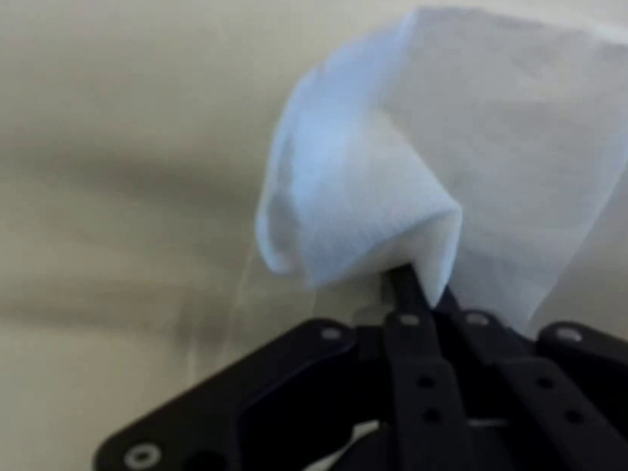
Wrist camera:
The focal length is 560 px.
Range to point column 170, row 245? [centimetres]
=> I'd say 16.1cm.
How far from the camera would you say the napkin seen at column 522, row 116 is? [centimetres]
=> Somewhere near 15.4cm.
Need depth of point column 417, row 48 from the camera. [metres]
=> Depth: 0.144m.
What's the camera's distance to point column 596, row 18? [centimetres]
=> The camera is 14.3cm from point column 596, row 18.
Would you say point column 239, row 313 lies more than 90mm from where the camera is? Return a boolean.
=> True
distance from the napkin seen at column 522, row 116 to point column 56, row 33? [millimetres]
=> They're about 121mm apart.
